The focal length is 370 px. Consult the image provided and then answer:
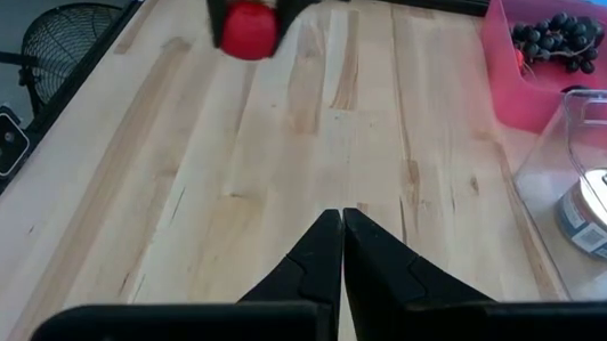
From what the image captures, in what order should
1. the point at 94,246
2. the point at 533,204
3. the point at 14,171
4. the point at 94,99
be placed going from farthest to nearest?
the point at 94,99 → the point at 533,204 → the point at 14,171 → the point at 94,246

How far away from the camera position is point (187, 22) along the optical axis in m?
0.522

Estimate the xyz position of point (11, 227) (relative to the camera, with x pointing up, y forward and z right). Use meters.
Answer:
(-0.048, 0.313, -0.242)

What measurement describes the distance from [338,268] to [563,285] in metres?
0.355

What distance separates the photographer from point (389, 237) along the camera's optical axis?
84mm

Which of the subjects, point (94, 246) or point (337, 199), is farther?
point (337, 199)

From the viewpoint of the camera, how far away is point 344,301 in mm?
302

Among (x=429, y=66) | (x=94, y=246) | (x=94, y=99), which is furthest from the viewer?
(x=429, y=66)

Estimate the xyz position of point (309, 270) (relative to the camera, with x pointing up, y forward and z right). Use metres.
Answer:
(-0.019, 0.069, 0.001)

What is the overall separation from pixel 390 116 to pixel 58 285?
1.199ft

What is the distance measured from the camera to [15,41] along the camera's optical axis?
1.774 meters

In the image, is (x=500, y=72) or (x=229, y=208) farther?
(x=500, y=72)

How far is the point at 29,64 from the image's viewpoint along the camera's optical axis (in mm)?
1087

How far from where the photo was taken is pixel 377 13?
0.593 metres

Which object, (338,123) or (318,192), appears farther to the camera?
(338,123)

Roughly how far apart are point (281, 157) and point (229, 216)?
0.085m

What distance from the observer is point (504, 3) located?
1.825 ft

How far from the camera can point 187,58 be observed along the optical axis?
472 mm

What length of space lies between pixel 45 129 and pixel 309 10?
39.4 centimetres

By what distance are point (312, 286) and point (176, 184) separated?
0.317 metres

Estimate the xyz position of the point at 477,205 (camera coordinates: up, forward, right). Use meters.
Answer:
(-0.036, 0.375, 0.178)

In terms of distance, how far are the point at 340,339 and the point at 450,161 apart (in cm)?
23.0

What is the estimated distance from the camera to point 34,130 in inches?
14.71
